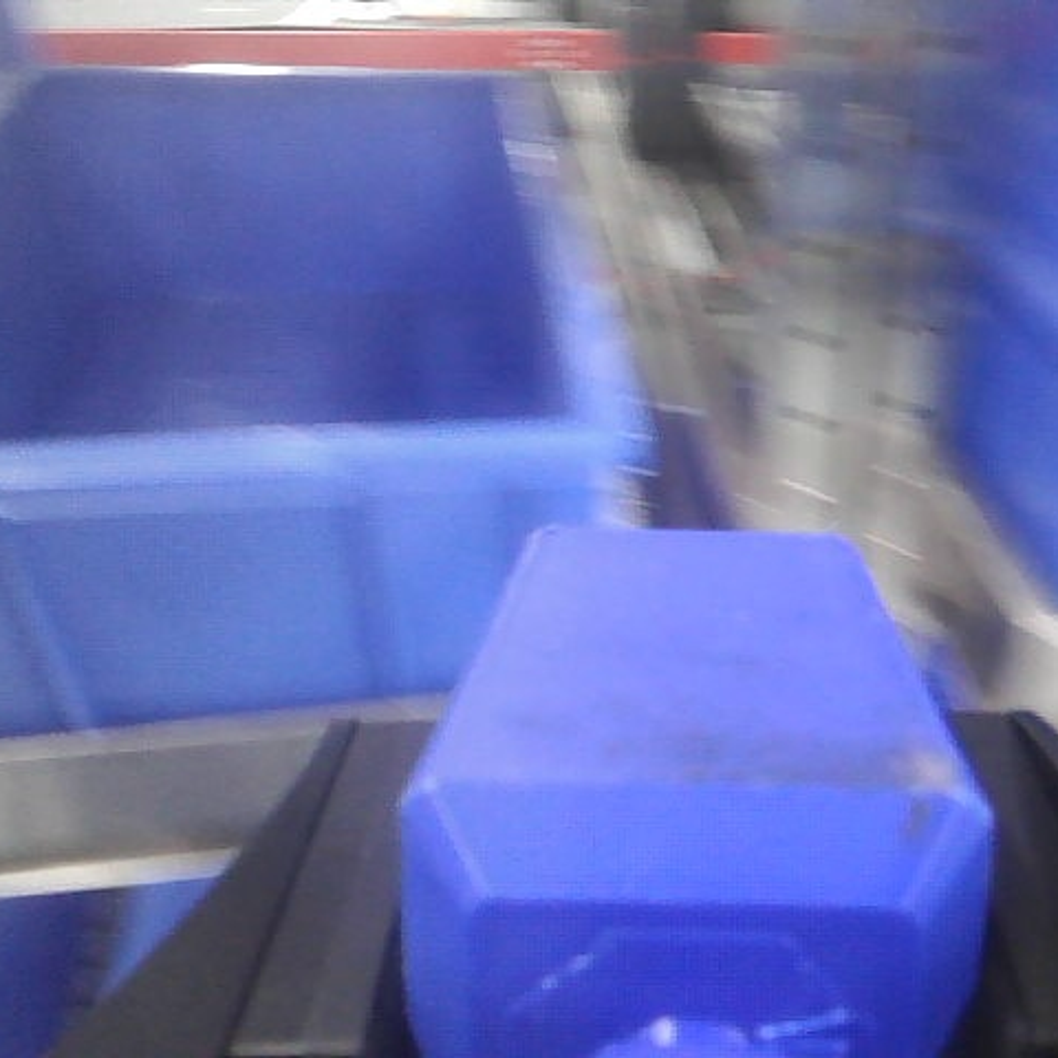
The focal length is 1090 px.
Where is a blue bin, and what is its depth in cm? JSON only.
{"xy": [695, 816], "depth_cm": 7.4}
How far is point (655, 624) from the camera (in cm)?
9.7
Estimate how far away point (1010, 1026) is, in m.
0.078
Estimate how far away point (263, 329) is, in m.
0.826
